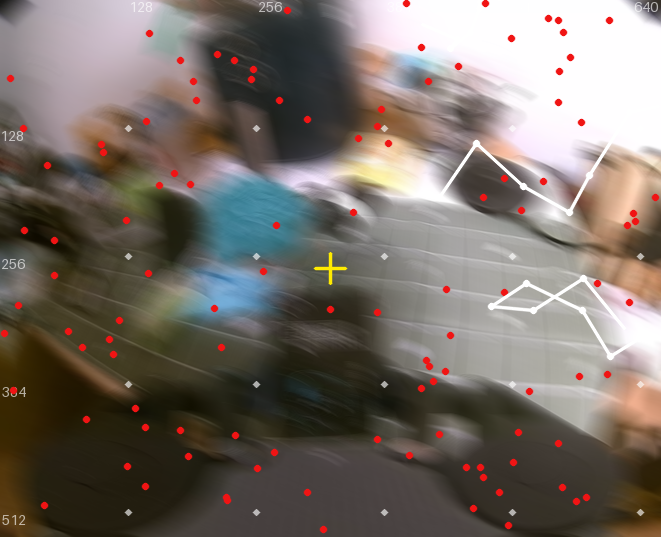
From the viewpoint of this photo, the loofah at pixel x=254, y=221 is thirty-two centimetres away.
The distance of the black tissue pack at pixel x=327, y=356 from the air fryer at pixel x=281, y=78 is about forty-two centimetres.
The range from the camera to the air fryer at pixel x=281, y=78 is thirty-seven centimetres.
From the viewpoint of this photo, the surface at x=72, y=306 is forty-three centimetres away.
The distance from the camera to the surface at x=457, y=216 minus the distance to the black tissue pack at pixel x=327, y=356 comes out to twenty-six centimetres.
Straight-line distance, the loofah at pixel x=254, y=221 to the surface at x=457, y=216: twenty-six centimetres.
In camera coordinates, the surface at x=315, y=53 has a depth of thirty-five centimetres.
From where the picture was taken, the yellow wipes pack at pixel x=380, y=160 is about forty-two centimetres away.
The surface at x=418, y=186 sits forty-three centimetres from the camera.
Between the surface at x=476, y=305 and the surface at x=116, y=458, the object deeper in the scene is the surface at x=476, y=305.
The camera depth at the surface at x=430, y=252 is thirty-five centimetres.
